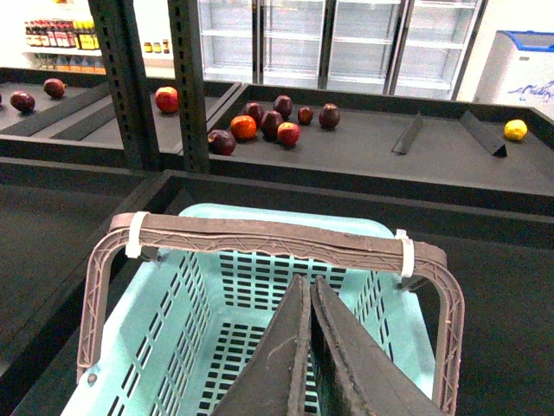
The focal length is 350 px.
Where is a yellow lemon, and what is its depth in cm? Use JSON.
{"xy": [516, 129], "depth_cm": 120.9}
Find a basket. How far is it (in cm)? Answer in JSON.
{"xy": [173, 312], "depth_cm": 40.7}
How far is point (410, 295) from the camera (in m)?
0.352
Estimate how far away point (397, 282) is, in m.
0.367
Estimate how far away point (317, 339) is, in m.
0.085
